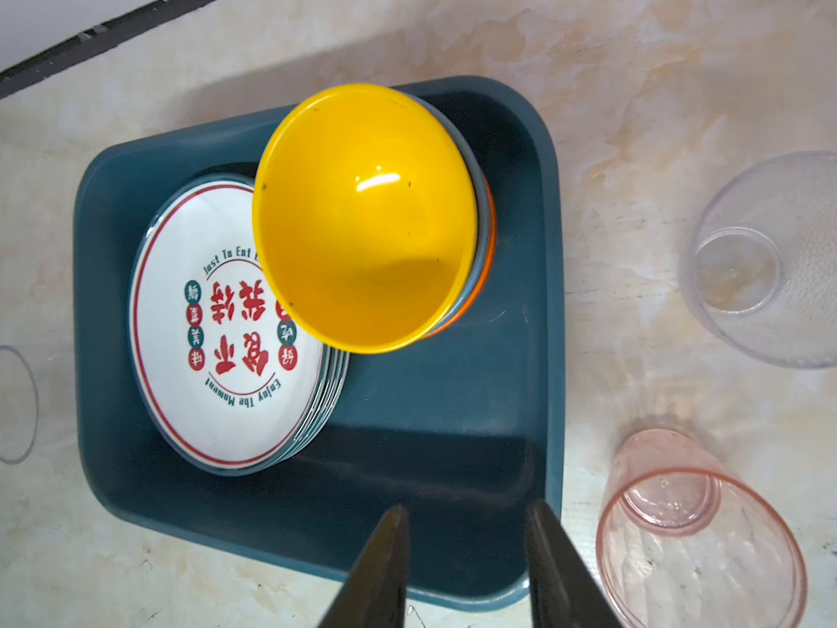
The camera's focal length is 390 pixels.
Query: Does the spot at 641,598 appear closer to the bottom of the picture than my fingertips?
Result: yes
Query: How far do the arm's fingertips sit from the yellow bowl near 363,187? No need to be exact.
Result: 17 cm
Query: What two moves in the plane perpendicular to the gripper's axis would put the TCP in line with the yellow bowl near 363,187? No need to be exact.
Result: 5 cm to the left, 5 cm up
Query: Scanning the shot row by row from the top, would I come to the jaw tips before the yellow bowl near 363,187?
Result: no
